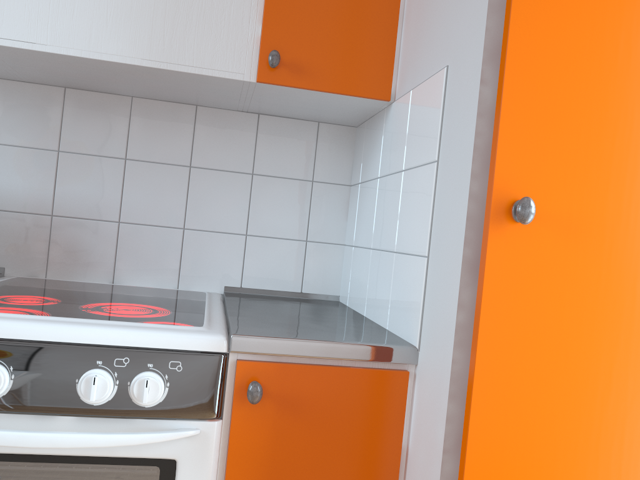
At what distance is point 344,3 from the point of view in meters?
1.36

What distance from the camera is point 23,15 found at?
4.10 ft

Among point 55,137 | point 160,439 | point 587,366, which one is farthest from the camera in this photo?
point 55,137

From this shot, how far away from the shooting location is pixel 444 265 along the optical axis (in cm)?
100

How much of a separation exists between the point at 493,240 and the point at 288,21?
31.4 inches

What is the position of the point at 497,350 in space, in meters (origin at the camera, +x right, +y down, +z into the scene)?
(0.29, 0.17, 0.82)

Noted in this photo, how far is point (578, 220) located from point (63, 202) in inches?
53.0

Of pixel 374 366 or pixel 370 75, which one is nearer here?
pixel 374 366

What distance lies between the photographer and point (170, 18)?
4.28ft

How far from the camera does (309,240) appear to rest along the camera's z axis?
5.64ft

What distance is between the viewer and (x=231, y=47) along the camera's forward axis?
4.35ft

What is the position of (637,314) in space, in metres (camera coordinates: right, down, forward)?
(0.51, 0.12, 0.84)

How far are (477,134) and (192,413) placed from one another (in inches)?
27.5

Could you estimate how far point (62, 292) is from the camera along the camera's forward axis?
1.33 meters

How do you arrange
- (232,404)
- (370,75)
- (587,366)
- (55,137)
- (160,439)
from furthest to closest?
(55,137), (370,75), (232,404), (160,439), (587,366)

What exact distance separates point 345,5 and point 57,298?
0.97 meters

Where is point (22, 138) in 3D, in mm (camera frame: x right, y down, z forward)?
(-801, -272, 1578)

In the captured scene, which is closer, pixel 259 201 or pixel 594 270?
pixel 594 270

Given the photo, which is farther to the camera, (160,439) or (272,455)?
(272,455)

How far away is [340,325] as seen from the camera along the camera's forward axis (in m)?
1.25

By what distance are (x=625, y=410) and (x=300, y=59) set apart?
0.99m

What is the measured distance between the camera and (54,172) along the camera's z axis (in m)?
1.59

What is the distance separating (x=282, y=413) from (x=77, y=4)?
1.01 m
